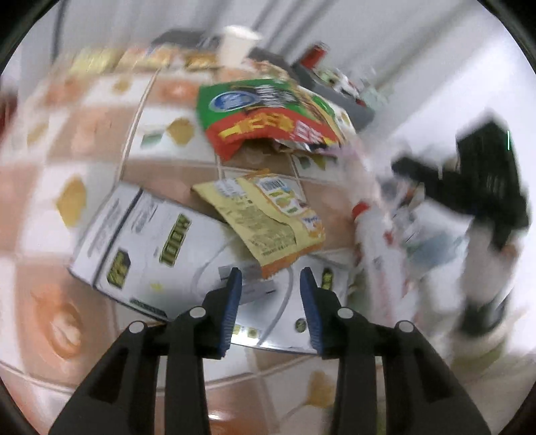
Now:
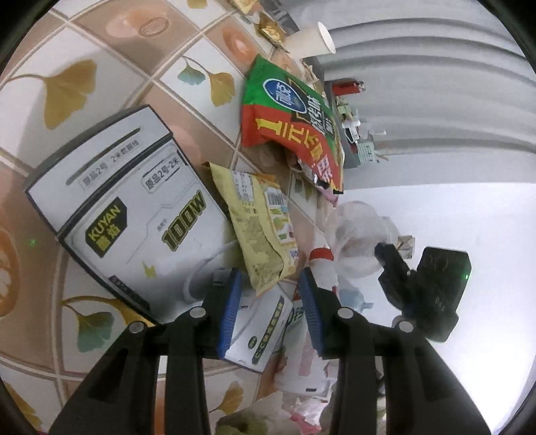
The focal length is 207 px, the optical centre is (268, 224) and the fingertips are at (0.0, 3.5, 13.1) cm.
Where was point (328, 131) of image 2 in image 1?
[289, 100]
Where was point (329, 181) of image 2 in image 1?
[322, 140]
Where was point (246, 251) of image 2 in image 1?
[245, 235]
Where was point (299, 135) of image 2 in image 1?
[259, 121]
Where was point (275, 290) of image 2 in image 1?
[314, 264]
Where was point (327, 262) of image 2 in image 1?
[366, 214]
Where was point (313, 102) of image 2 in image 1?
[264, 89]
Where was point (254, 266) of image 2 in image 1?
[256, 245]
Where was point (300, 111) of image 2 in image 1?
[251, 103]
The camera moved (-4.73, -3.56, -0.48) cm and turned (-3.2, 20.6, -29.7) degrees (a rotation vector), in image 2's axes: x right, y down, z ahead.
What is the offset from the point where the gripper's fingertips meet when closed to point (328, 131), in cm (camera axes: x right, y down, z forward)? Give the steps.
In image 1: (289, 100)
Lens distortion: too large to triangulate
Depth ≈ 22.3 cm
Right of the camera ≈ 7.3 cm
Down from the camera ≈ -11.3 cm
From the fingertips = (right, down, depth) - fingertips = (7.3, -11.3, 22.3) - (0.0, 3.5, 13.1) = (7.3, -14.8, 9.2) cm
Would the fingertips close on that exact spot? no
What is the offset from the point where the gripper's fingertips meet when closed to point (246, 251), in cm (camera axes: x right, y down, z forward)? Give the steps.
In image 1: (245, 235)
Lens distortion: small
Without the rotation = (245, 235) rotated by (3.2, -20.6, 29.7) degrees = (167, 190)
Shift in x = 167 - 246 = -79 px
Pixels from centre = 167 - 268 = -101 px
Depth = (focal length · move right - pixels from centre · move ahead) / shift = (207 · (-4.73) - (-101) · (-0.48)) / (-79) = (-979.11 - 48.48) / (-79) = -1027.59 / (-79) = 13.0 cm
Right of the camera = (x - centre x) · depth / focal length = (246 - 268) · 13.0 / 207 = -1.4 cm
Down from the camera = (y - centre y) · depth / focal length = (251 - 224) · 13.0 / 207 = 1.7 cm
From the fingertips = (right, down, depth) - fingertips = (-1.4, 1.7, 13.0) - (0.0, 3.5, 13.1) = (-1.4, -1.8, -0.1) cm
Would the fingertips close on that exact spot? maybe
